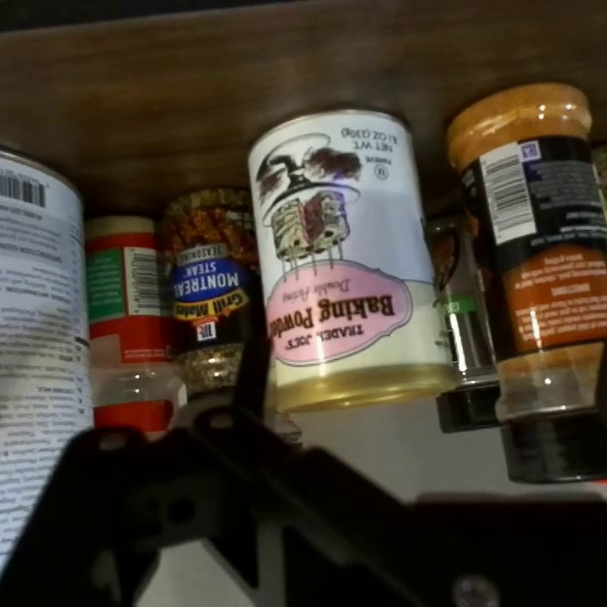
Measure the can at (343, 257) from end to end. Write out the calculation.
True size: about 10.1 cm
Endpoints: (322, 113), (365, 405)
Size in the image = sqrt((365 - 322)^2 + (405 - 113)^2) = 295 px
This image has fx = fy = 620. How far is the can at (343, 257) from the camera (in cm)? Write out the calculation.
Depth = focal length * true size / size in the image = 620 * 10.1 / 295 = 21.2 cm
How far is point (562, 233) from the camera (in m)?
0.206
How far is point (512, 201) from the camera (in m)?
0.213
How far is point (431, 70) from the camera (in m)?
0.202
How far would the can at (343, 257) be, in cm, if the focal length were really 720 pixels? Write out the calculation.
Depth = focal length * true size / size in the image = 720 * 10.1 / 295 = 24.7 cm
